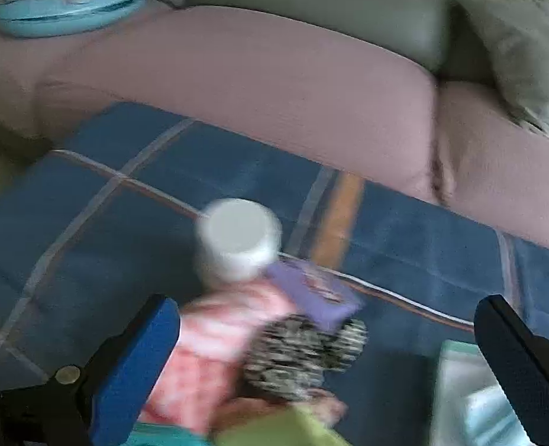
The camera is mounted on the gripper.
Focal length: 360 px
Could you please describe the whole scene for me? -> A dark blue plaid cloth covers a flat surface in front of a pinkish sofa with grey-green cushions. On it are a white cylindrical object, a small purple item and a pile of colourful, fabric-like items, including a red-and-white checked one and a black-and-white patterned one. Two dark gripper fingers reach in from the sides, and part of a pale container shows at the lower right.
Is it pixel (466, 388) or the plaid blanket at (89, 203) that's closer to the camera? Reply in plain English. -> Measured from the camera, the closer of pixel (466, 388) and the plaid blanket at (89, 203) is pixel (466, 388).
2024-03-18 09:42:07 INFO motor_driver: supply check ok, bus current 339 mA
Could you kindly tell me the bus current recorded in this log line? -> The recorded bus current is 339 mA.
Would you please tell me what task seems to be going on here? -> A gripper seems to be picking up or sorting small, mostly fabric-like items from a pile.
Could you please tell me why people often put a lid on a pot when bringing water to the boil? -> A lid keeps heat and steam in, so the water boils sooner and less energy is used.
